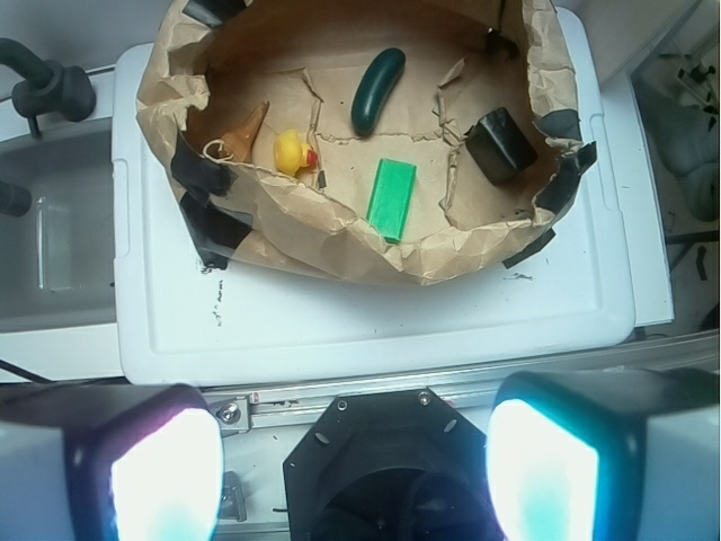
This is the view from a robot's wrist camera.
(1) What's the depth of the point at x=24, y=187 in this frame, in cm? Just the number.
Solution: 31.3
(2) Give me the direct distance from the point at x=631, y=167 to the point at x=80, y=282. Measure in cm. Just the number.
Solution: 47.5
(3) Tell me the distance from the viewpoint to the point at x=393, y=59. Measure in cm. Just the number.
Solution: 28.3
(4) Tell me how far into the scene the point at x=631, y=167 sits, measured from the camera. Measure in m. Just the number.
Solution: 0.295
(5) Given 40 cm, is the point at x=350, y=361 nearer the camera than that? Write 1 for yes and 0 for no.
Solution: 1
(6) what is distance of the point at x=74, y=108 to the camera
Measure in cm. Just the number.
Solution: 30.2
